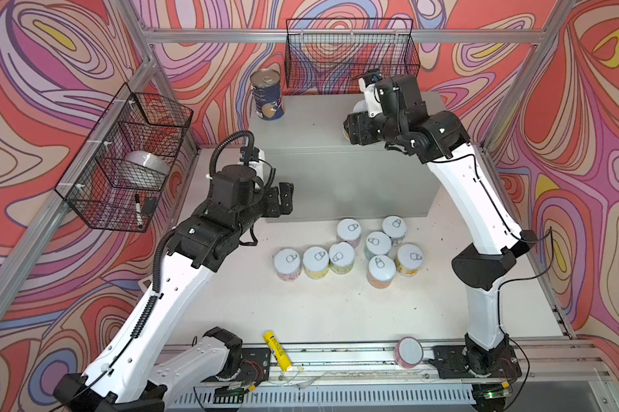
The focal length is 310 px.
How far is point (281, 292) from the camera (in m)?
0.870
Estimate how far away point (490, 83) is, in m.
1.085
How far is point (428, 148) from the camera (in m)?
0.487
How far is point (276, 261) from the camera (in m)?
0.865
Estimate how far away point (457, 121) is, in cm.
50.0
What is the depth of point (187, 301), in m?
0.442
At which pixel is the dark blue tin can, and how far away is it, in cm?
(266, 83), 73.4 cm
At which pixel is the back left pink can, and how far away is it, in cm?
(349, 230), 92.9 cm
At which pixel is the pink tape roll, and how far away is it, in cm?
(408, 351), 72.8 cm
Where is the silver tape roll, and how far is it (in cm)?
(146, 168), 71.4 cm
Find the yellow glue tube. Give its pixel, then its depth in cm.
(284, 362), 73.9 cm
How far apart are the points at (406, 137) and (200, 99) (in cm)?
87.0
